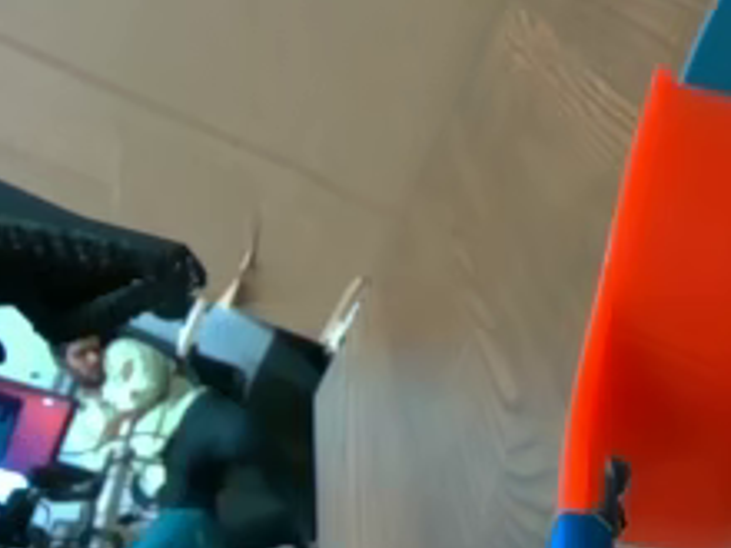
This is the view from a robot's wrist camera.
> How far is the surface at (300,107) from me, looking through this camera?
38.9 inches
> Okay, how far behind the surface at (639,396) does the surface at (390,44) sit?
33.3 inches
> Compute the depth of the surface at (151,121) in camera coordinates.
39.0 inches
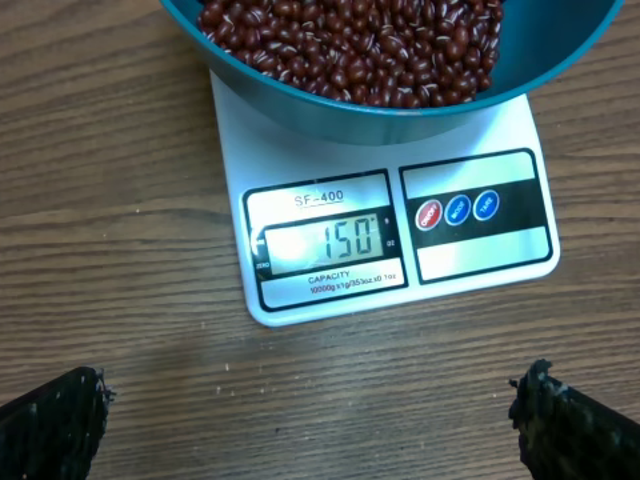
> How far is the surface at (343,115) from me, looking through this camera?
4.8 inches
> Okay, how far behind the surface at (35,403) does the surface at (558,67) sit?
2.0 inches
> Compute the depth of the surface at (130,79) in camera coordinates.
8.9 inches
